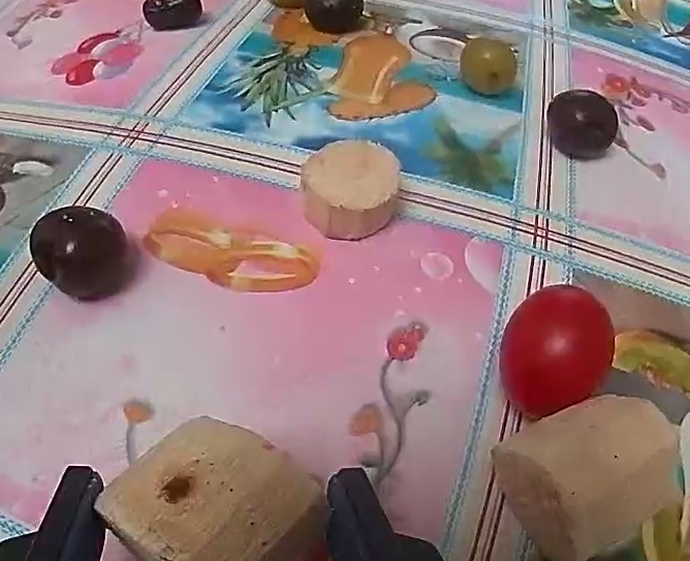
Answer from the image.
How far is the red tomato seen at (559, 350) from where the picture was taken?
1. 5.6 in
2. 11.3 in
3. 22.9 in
1
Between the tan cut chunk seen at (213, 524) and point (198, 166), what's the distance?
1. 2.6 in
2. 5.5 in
2
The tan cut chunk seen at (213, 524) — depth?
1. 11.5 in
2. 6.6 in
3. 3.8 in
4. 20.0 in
3
